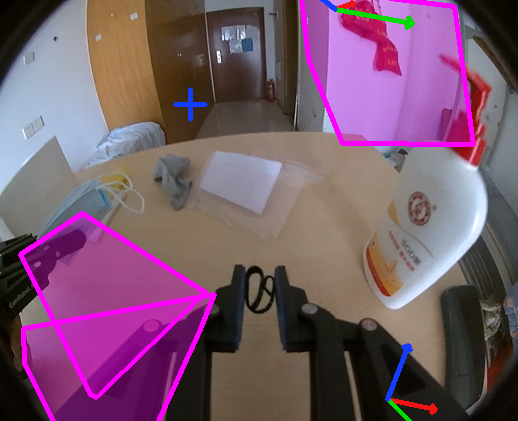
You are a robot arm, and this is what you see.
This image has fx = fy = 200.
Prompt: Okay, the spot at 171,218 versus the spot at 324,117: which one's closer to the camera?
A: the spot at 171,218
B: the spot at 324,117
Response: A

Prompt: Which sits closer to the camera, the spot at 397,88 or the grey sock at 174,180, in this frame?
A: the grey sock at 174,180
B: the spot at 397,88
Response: A

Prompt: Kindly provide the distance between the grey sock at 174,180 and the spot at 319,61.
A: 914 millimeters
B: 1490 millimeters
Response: B

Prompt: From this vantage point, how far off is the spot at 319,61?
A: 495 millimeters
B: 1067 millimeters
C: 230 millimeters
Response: B

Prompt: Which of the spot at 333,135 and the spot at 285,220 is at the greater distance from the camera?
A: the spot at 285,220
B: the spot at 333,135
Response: B

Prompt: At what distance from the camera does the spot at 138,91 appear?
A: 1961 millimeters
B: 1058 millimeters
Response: B

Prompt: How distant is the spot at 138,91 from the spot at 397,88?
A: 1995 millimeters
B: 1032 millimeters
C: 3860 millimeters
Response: A

